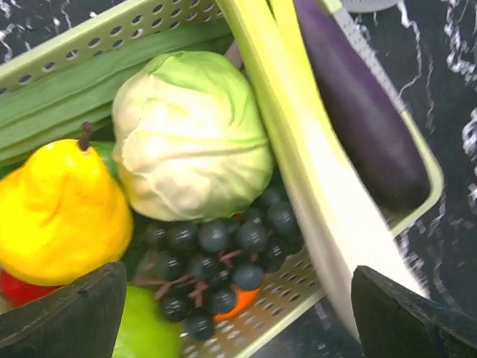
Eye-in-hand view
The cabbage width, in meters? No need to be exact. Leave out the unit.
0.08
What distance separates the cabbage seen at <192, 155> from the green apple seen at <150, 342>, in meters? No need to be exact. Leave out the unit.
0.11
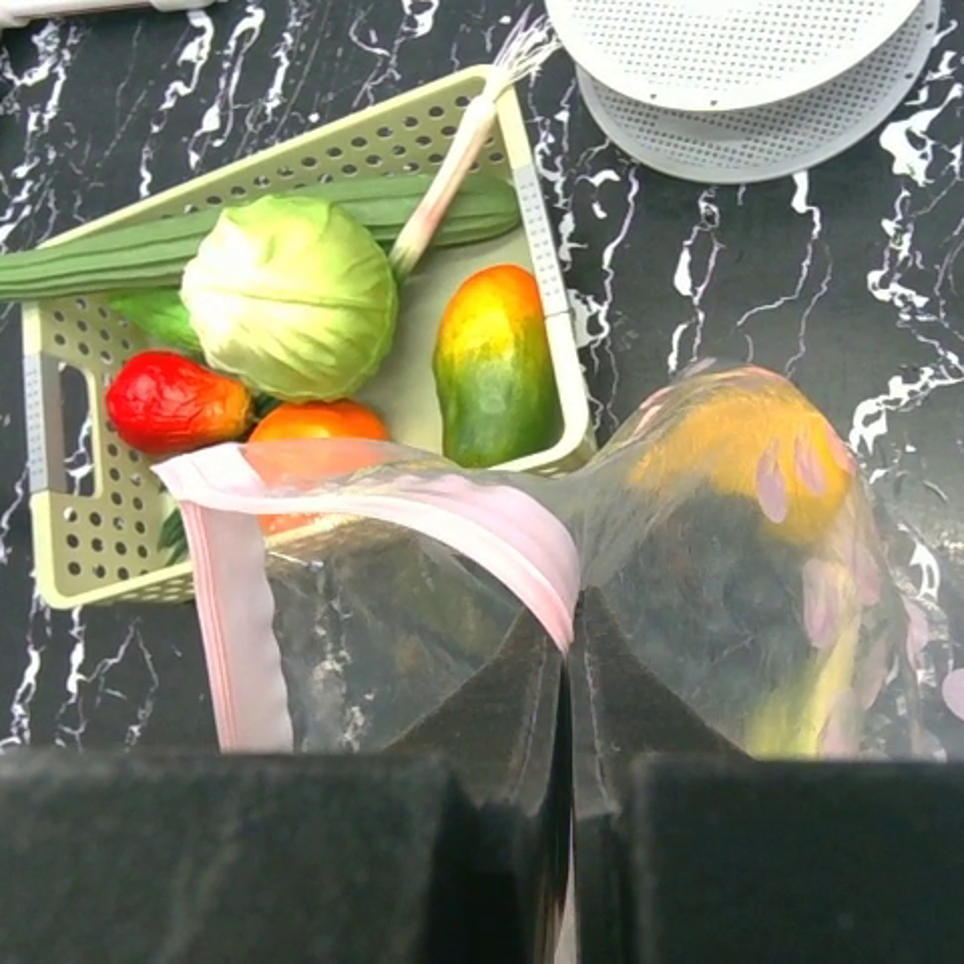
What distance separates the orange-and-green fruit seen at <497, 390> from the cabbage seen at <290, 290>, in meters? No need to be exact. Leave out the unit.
0.10
